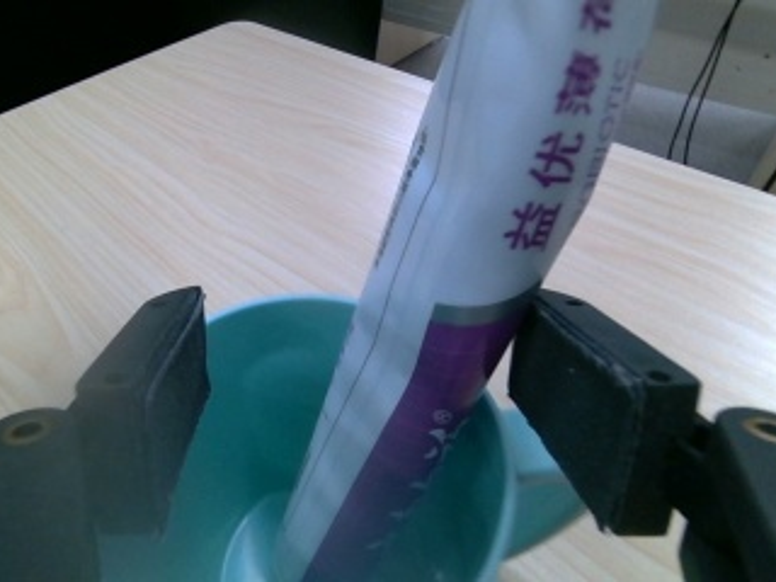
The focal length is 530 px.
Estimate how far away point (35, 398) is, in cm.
24.2
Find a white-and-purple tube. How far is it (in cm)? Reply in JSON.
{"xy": [541, 59], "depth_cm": 6.0}
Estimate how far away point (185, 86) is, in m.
0.47
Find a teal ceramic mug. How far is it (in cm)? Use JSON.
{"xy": [500, 503], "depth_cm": 9.8}
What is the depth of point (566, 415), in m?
0.08
